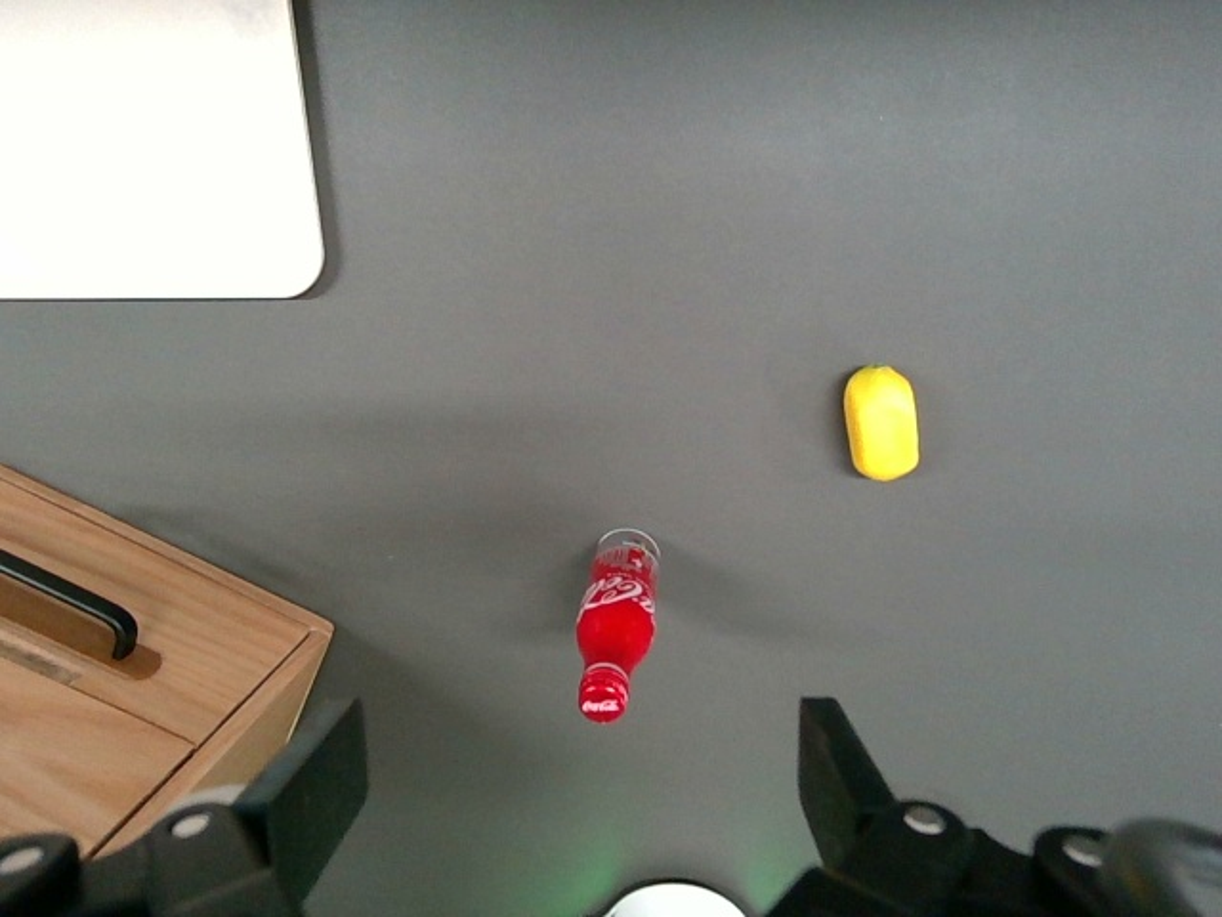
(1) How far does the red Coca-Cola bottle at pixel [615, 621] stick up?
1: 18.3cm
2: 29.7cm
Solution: 1
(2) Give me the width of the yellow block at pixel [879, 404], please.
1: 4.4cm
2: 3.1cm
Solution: 1
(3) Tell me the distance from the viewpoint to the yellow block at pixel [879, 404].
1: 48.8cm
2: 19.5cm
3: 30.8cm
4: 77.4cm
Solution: 1
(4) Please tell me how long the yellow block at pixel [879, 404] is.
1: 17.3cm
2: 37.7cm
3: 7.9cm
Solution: 3
